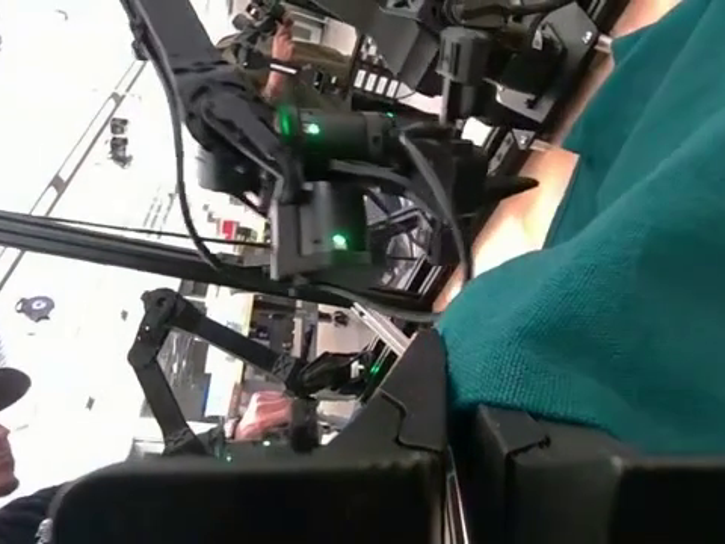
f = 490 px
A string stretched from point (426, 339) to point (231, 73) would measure 0.280 m.
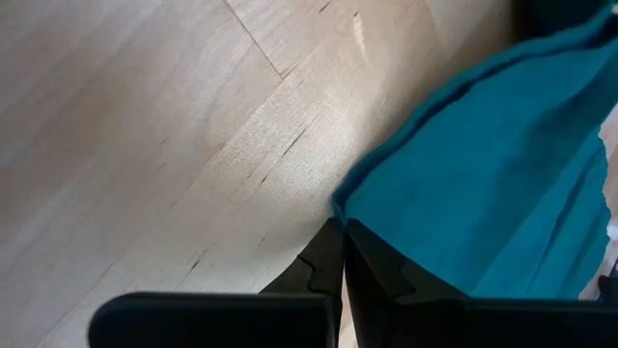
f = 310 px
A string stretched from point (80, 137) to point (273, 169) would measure 0.048 m.
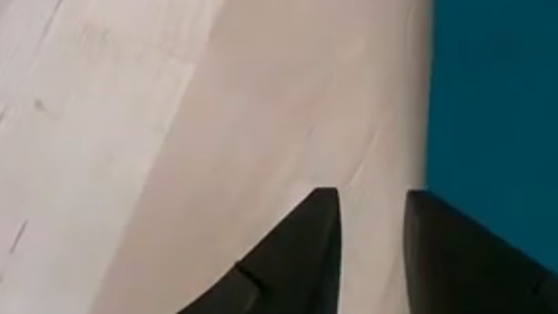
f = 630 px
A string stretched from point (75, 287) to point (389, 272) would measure 0.109 m.
